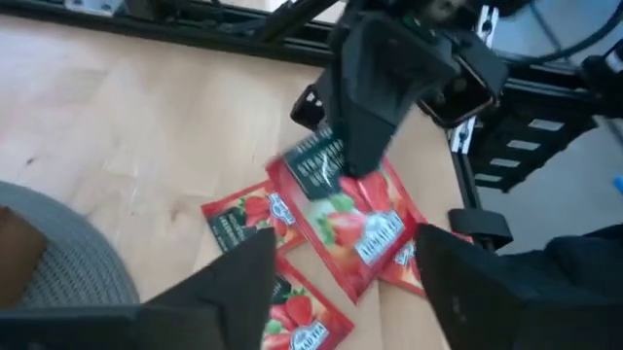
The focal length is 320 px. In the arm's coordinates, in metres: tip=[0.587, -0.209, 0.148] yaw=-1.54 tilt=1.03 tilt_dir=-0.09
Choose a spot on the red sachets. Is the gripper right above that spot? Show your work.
Red sachets: pixel (355, 219)
Going straight down, the gripper lands at: (292, 327)
Offset right in the picture ≈ 0.015 m
Offset up in the picture ≈ 0.024 m
Picture right, in the arm's axes = (cos(yaw), sin(yaw)) = (cos(-1.54), sin(-1.54)) = (0.031, -1.000)
Picture up, in the arm's axes = (-sin(yaw), cos(yaw)) = (1.000, 0.031)
Move = offset right · picture right + offset up · picture up = 0.015 · (0.031, -1.000) + 0.024 · (1.000, 0.031) = (0.024, -0.014) m
Goal = tip + move = (0.587, -0.209) + (0.024, -0.014) = (0.611, -0.223) m
Length of the move = √(0.024² + (-0.014)²) = 0.028 m
Lined up (within 0.02 m)? 0.028 ≥ 0.02, so no
